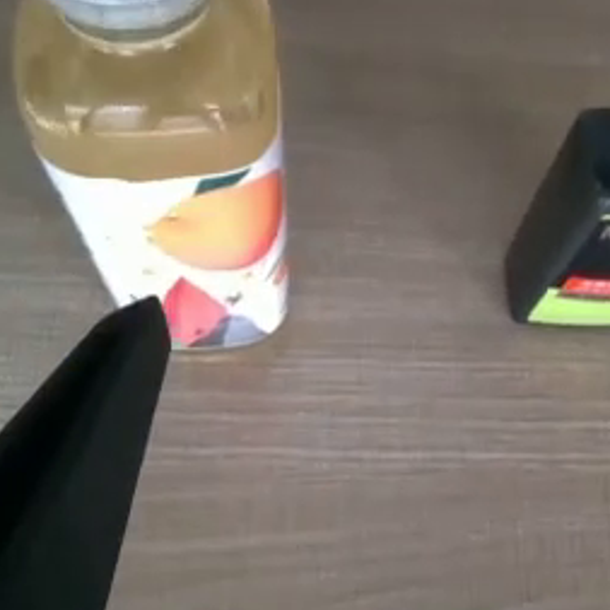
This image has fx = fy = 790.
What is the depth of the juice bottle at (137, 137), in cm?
18.2
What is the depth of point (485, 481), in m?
0.29
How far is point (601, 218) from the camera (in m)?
0.22
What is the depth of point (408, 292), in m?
0.31
